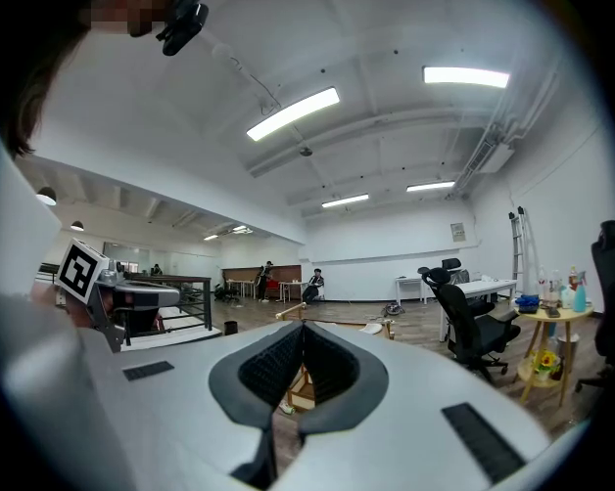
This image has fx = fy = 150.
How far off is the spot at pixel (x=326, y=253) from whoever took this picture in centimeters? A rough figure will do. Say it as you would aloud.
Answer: five hundred twenty-five centimetres
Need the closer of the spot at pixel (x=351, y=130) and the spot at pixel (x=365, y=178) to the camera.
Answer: the spot at pixel (x=351, y=130)
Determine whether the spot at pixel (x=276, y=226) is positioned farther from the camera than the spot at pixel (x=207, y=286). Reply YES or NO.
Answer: YES
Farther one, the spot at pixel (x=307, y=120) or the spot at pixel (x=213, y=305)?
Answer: the spot at pixel (x=213, y=305)
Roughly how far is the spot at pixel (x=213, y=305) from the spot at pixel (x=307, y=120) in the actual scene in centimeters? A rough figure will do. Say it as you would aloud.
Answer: five hundred sixty-seven centimetres
